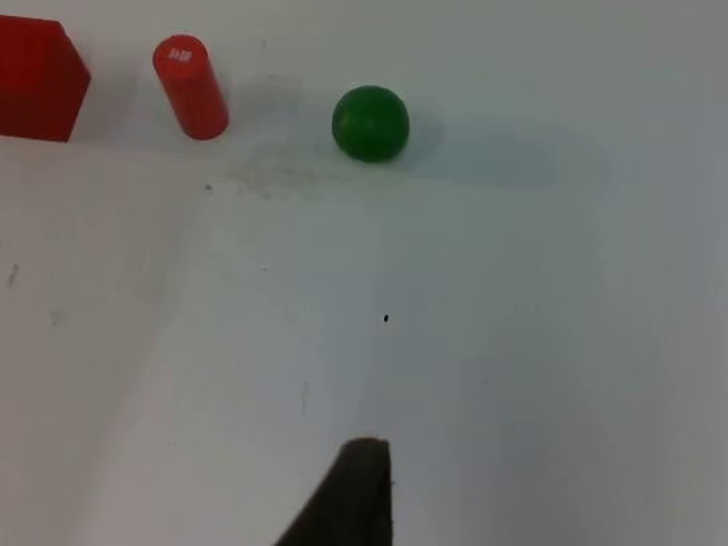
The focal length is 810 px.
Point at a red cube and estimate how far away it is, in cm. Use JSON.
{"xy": [43, 70], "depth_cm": 44.3}
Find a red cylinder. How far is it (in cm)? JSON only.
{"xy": [179, 59], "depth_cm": 43.2}
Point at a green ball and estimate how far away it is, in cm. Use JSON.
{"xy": [370, 117], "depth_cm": 44.8}
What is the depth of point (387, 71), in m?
0.508
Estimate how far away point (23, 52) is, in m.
0.444
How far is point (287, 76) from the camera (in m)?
0.504
